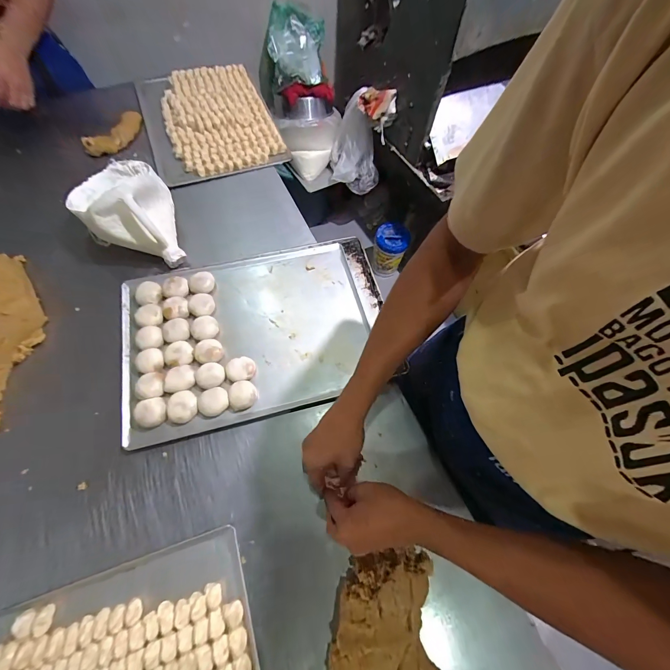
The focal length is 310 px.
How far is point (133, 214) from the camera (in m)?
0.580
